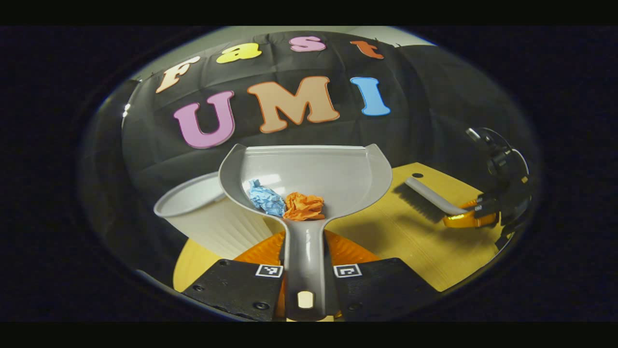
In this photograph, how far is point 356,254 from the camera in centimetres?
9.1

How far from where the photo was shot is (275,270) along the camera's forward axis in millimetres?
68

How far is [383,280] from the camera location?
53 millimetres

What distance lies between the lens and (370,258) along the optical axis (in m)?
0.086

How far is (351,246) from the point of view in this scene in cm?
10.4

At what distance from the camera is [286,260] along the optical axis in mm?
87

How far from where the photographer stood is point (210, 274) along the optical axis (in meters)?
0.052

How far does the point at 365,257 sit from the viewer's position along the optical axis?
0.088 meters
